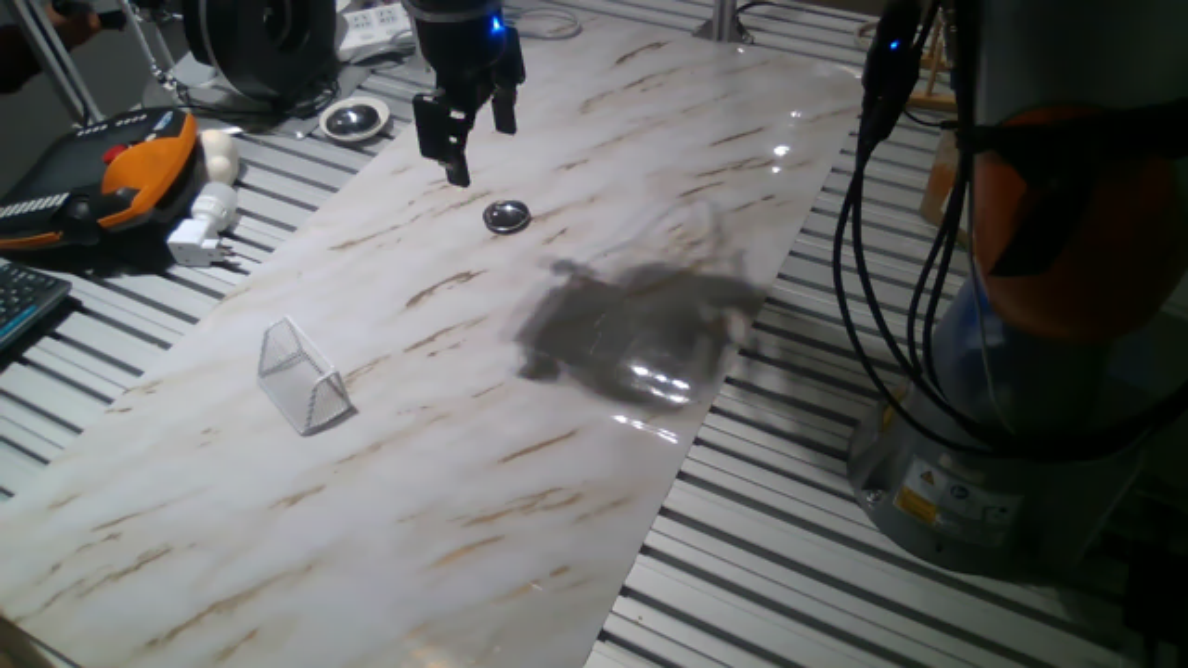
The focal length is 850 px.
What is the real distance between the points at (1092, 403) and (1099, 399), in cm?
0.8
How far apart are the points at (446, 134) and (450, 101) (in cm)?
4.0
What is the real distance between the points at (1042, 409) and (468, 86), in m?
0.547
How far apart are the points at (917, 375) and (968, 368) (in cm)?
4.3
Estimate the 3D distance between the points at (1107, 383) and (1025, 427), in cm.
7.2
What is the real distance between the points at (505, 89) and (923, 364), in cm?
45.4
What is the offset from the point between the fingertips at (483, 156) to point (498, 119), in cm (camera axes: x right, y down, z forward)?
1.3, -4.0, 1.4
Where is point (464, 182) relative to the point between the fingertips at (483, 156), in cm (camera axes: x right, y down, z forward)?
-1.3, 3.2, -3.3
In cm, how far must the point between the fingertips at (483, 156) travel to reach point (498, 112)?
4.9
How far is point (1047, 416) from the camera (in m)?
0.657
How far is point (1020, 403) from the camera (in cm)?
66.0
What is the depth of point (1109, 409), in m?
0.673
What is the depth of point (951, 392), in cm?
68.3
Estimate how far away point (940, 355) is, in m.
0.696
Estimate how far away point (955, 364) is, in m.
0.685
